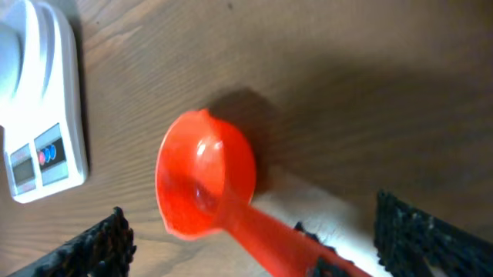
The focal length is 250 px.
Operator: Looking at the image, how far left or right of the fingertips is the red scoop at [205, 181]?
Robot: It's 2.4 centimeters left.
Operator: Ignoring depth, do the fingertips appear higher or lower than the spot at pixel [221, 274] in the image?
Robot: In the image, the fingertips appear higher than the spot at pixel [221, 274].
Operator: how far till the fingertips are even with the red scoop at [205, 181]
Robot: Looks like 5.8 centimeters.
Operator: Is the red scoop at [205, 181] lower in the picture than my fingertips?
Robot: No.
